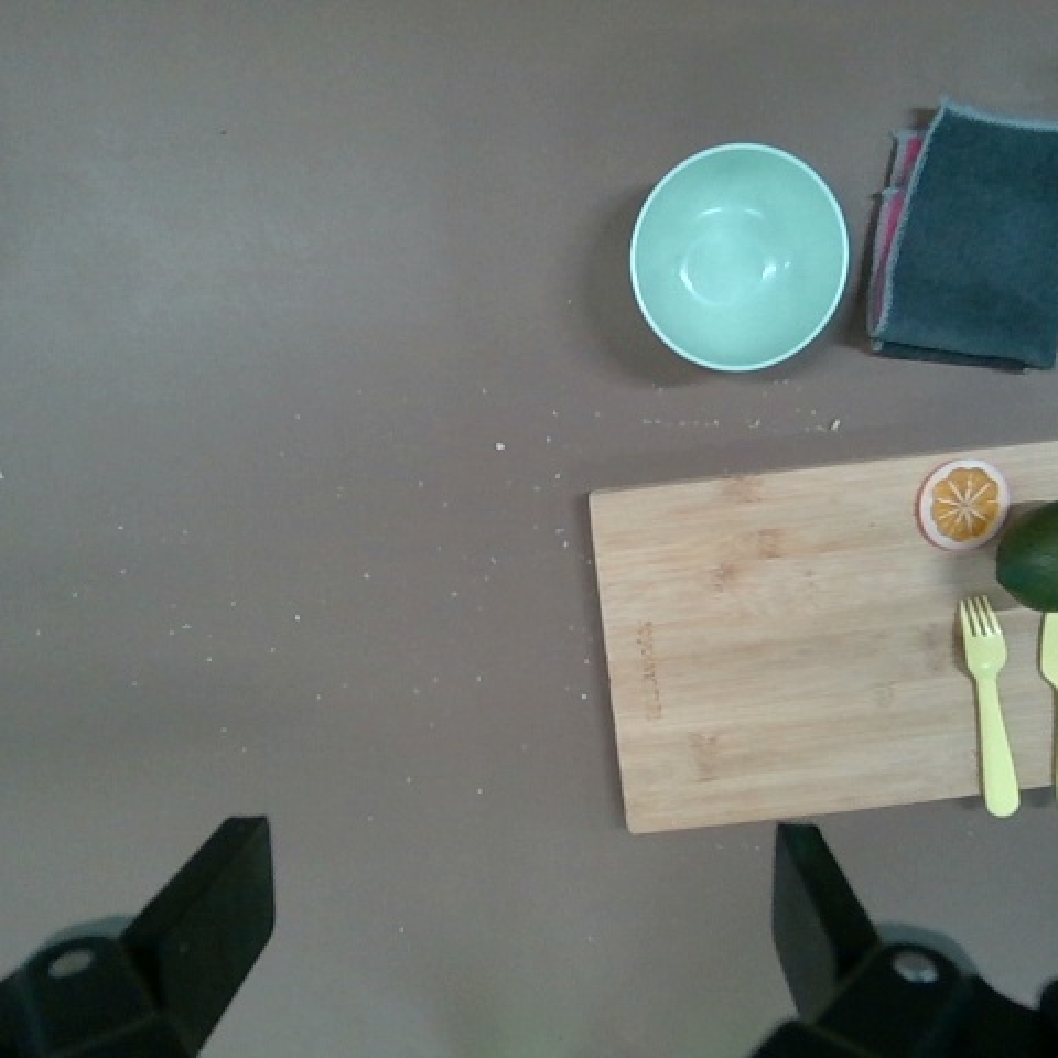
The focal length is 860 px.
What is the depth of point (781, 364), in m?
0.530
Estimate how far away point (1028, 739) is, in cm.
56.7
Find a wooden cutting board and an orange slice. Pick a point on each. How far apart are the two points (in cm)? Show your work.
Wooden cutting board: pixel (785, 655), depth ~ 55.4 cm
Orange slice: pixel (966, 497), depth ~ 52.9 cm
Difference in the image plane ~ 14.8 cm
Depth difference = 55.4 - 52.9 = 2.5 cm
Distance = sqrt(difference in the image plane**2 + depth difference**2) = sqrt(14.8**2 + 2.5**2) = 15.0 cm
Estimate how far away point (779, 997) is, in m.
0.622
